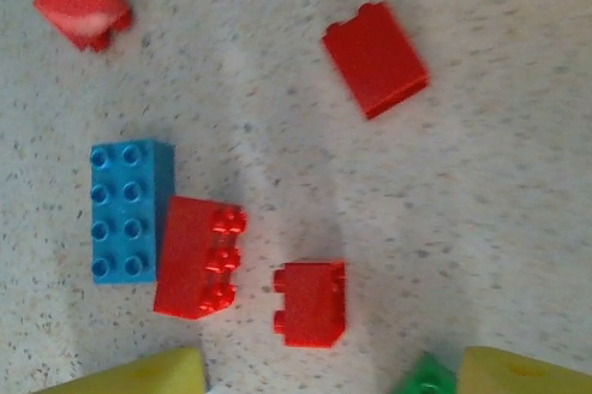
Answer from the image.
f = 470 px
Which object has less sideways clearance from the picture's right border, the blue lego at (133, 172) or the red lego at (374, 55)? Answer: The red lego.
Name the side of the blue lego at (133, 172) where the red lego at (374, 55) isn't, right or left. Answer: Left.
